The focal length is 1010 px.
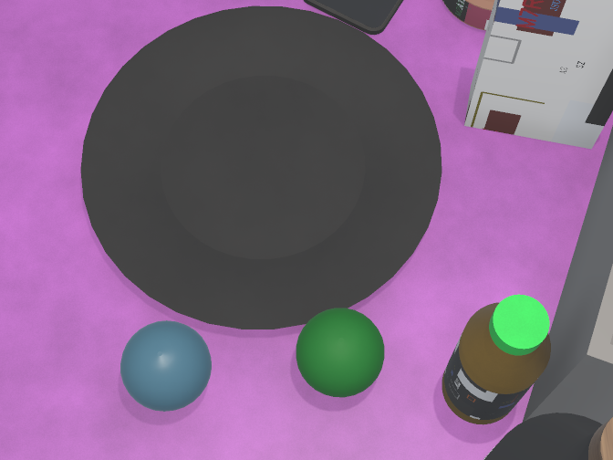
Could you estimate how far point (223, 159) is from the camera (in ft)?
2.37

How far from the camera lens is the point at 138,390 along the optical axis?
0.62 m

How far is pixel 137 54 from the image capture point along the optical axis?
74.2cm

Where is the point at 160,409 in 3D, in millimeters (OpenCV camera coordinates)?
(-90, 111, 626)

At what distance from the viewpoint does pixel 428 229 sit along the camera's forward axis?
703 mm

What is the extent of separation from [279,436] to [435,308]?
136 mm

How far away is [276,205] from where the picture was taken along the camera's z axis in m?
0.71

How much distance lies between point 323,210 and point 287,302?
0.247ft

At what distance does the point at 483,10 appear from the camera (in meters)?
0.74

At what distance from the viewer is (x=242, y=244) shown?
69.6 cm

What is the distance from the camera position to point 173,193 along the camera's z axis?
711mm

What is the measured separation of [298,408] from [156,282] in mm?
126

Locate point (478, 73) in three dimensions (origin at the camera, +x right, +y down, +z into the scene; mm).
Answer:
(116, -106, 676)

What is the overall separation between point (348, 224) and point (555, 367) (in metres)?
0.18

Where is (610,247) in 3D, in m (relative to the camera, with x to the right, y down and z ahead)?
(0.164, 0.010, 0.537)

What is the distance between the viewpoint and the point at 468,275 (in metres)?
0.69
